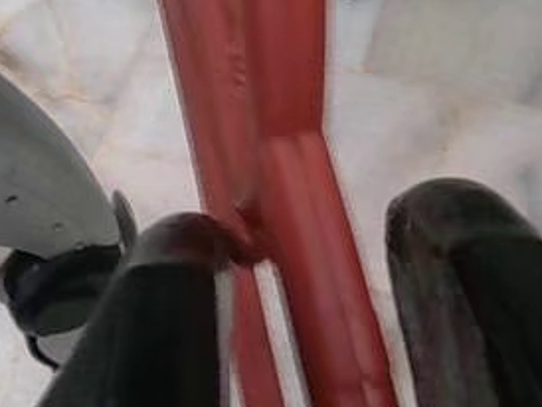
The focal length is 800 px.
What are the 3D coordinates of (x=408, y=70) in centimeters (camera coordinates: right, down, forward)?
(17.0, -16.3, 101.1)

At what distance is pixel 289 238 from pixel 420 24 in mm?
1005

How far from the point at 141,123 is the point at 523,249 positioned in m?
1.01

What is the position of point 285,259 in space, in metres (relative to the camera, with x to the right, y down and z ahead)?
(0.002, 0.006, 0.081)

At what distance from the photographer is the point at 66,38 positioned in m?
1.17

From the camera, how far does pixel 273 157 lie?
0.08 meters

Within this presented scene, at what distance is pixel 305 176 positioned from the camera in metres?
0.08

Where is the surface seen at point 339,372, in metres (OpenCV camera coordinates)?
(0.007, 0.017, 0.078)

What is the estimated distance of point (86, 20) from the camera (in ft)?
3.86

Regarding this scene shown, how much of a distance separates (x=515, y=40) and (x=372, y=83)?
0.586ft

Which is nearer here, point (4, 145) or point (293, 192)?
point (293, 192)

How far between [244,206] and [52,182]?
0.29 m

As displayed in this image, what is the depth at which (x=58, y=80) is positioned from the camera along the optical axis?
112.8 centimetres

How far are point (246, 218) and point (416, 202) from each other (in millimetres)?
18

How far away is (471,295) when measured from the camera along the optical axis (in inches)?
2.68

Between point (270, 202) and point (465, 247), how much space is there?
2.1 centimetres

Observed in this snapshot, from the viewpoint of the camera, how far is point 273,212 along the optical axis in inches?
3.26

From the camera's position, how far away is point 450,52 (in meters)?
1.01

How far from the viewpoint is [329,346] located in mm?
79
